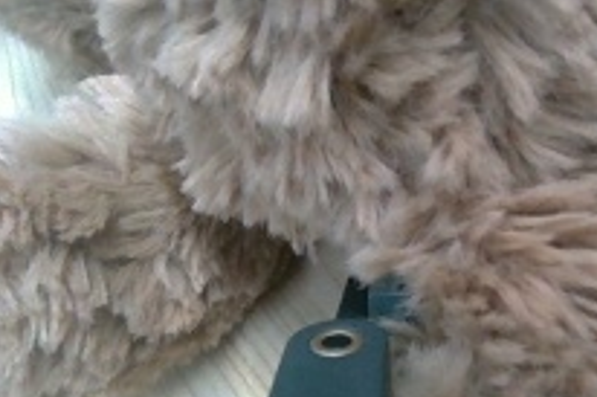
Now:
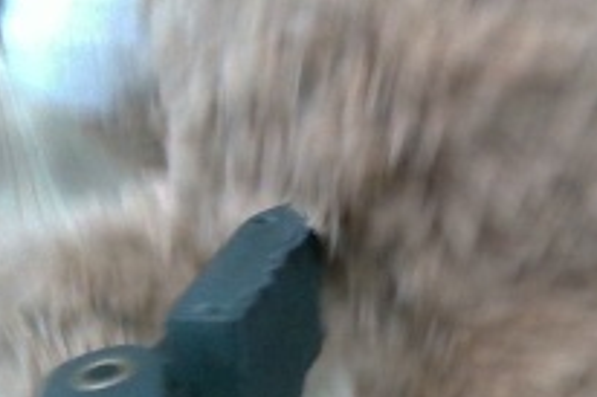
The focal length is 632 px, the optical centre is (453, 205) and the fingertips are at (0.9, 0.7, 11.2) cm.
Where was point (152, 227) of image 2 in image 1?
[100, 134]
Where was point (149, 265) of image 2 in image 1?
[102, 179]
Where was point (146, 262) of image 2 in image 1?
[98, 176]
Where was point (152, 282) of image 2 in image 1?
[108, 199]
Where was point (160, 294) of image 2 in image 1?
[120, 208]
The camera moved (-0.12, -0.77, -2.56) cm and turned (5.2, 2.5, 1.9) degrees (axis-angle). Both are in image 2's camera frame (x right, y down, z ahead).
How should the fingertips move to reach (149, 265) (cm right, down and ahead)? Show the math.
Match in image 1: (102, 179)
Lens distortion: small
With the camera's turn undone = (102, 179) rotated by (-5.2, -2.5, -1.9) degrees = (65, 249)
Shift in x = 65 - 149 = -84 px
Pixels from centre = 65 - 453 = -388 px
Depth = (focal length · move right - pixels from centre · move ahead) / shift = (632 · (-0.12) - (-388) · (-2.56)) / (-84) = (-75.84 - 993.28) / (-84) = -1069.12 / (-84) = 12.7 cm
Right of the camera = (x - centre x) · depth / focal length = (149 - 453) · 12.7 / 632 = -6.1 cm
Down from the camera = (y - centre y) · depth / focal length = (265 - 205) · 12.7 / 632 = 1.2 cm
Offset = (right, down, depth) - fingertips = (-6.1, 1.2, 12.7) - (0.9, 0.7, 11.2) = (-7.0, 0.5, 1.5) cm
Between the fingers? no
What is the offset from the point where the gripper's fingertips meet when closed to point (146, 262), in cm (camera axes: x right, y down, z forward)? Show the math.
Match in image 1: (98, 176)
Lens distortion: small
With the camera's turn undone = (98, 176) rotated by (-5.2, -2.5, -1.9) degrees = (61, 246)
Shift in x = 61 - 146 = -85 px
Pixels from centre = 61 - 453 = -392 px
Depth = (focal length · move right - pixels from centre · move ahead) / shift = (632 · (-0.12) - (-392) · (-2.56)) / (-85) = (-75.84 - 1003.52) / (-85) = -1079.36 / (-85) = 12.7 cm
Right of the camera = (x - centre x) · depth / focal length = (146 - 453) · 12.7 / 632 = -6.2 cm
Down from the camera = (y - centre y) · depth / focal length = (262 - 205) · 12.7 / 632 = 1.1 cm
Offset = (right, down, depth) - fingertips = (-6.2, 1.1, 12.7) - (0.9, 0.7, 11.2) = (-7.1, 0.4, 1.5) cm
Between the fingers? no
